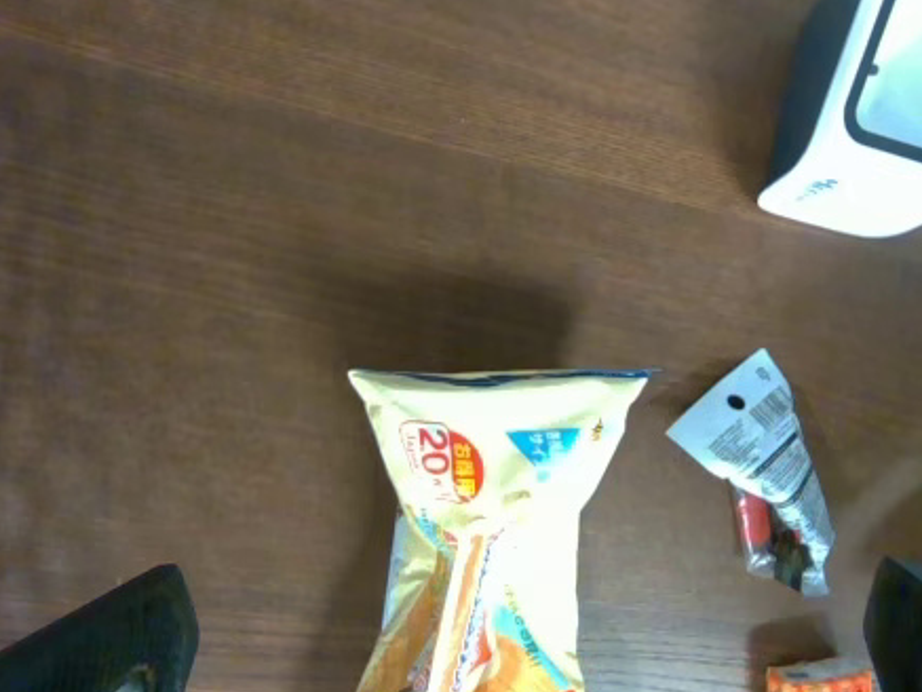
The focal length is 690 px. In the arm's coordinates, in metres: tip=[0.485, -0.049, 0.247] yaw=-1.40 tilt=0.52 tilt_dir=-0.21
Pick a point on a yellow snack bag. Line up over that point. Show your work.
Yellow snack bag: pixel (498, 439)
Where the gripper would land: (438, 452)
Offset right in the image ≈ 0.025 m
Offset up in the image ≈ 0.004 m
Image right, in the arm's axes = (cos(yaw), sin(yaw)) = (cos(-1.40), sin(-1.40)) = (0.170, -0.985)
Image up, in the arm's axes = (-sin(yaw), cos(yaw)) = (0.985, 0.170)
Move = offset right × image right + offset up × image up = 0.025 × (0.170, -0.985) + 0.004 × (0.985, 0.170) = (0.008, -0.024) m
Goal = tip + move = (0.485, -0.049) + (0.008, -0.024) = (0.493, -0.073) m
Length of the move = √(0.008² + (-0.024)²) = 0.025 m
Already lined up (within 0.02 m)? 0.025 ≥ 0.02, so no
